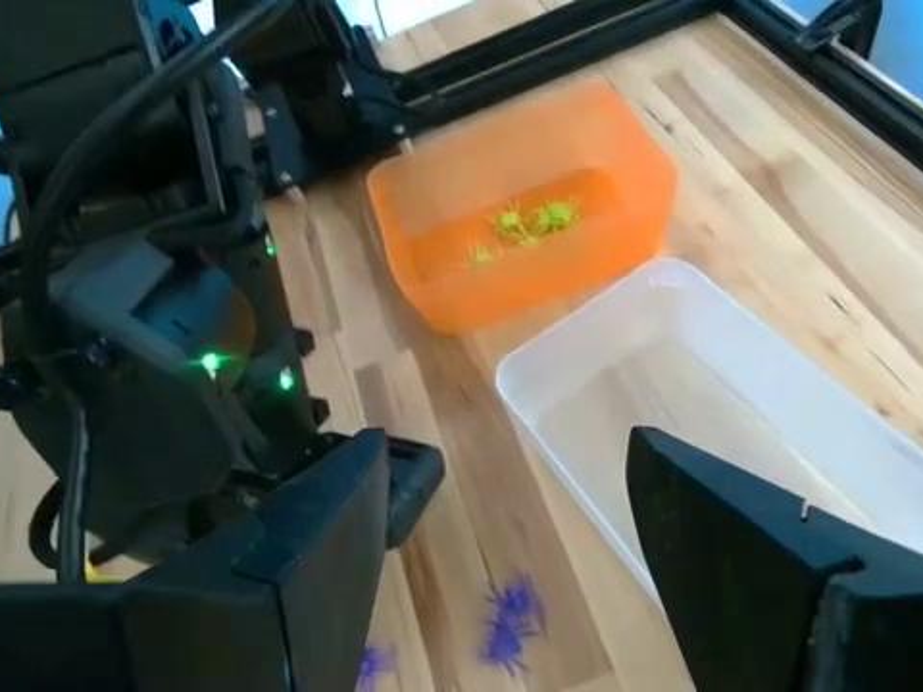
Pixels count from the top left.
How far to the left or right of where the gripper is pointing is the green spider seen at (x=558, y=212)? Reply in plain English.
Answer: Maybe 6 cm right.
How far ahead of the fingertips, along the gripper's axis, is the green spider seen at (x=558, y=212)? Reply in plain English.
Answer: The green spider seen at (x=558, y=212) is 37 cm ahead.
